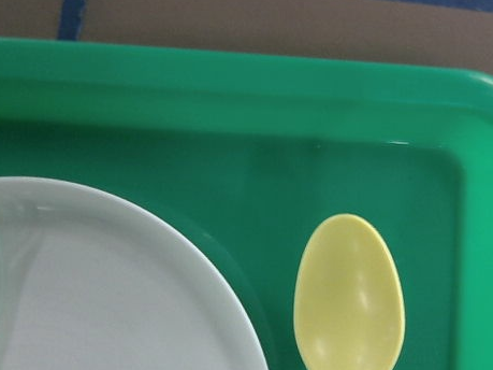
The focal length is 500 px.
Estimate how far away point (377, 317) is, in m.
0.151
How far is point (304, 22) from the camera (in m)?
0.210
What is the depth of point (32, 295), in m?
0.189
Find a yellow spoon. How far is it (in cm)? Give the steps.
Location: (349, 315)
Endpoints: (293, 318), (404, 318)
Size in the image = 404 - 293 = 111 px
Real size: about 3.4 cm
Distance from the camera = focal length * real size / size in the image = 500 * 3.4 / 111 = 15.3 cm
